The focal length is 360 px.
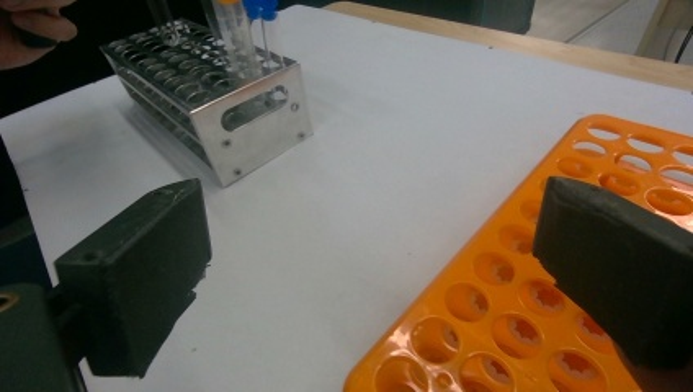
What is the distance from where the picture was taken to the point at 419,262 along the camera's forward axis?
0.749ft

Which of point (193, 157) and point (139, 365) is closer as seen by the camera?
point (139, 365)

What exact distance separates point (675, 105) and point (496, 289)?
0.299 metres

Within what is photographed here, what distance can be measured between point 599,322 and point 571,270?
0.037 feet

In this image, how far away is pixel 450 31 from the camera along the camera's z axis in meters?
0.540

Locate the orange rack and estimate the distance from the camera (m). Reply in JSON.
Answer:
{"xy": [505, 319], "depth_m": 0.146}

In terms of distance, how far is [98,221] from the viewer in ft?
0.969

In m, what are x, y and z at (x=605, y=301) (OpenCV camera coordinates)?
(0.052, 0.021, 0.070)

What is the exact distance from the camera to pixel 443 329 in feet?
0.482

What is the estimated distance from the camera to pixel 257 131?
301 millimetres

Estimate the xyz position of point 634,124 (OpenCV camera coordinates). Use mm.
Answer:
(182, -45, 223)

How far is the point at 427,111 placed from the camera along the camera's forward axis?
35.2 centimetres

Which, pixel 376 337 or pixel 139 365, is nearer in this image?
pixel 139 365

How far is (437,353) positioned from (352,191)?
0.528ft

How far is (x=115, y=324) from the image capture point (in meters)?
0.061

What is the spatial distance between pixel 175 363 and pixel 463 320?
0.522ft

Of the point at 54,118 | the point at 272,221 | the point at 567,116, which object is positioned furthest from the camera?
the point at 54,118

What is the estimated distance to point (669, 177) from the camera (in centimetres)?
19.1
